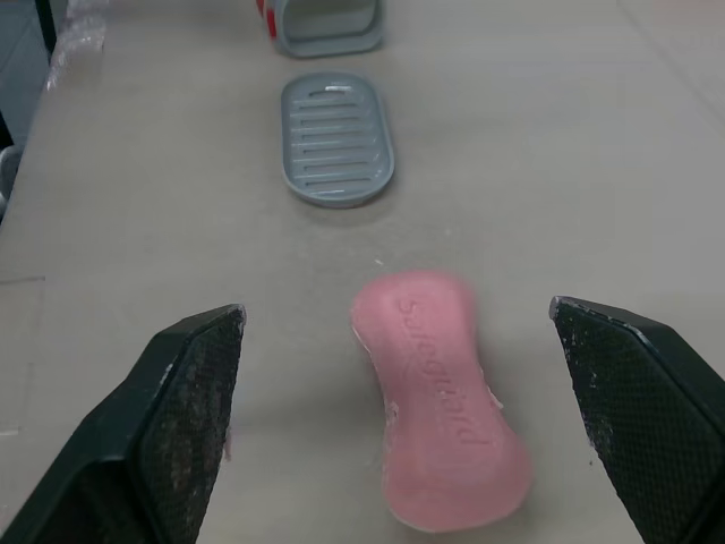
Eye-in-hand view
**How much depth separates the soap @ 442,414 from the surface at 128,339?**
About 3.2 centimeters.

**How much depth separates the surface at 309,448 from the surface at 282,312?**
About 3.0 centimeters.

**How much depth separates the surface at 684,444 from the surface at 347,139?**
About 17.6 centimeters.

**How much depth separates the surface at 45,158 from the surface at 239,81?**
About 3.5 centimeters.

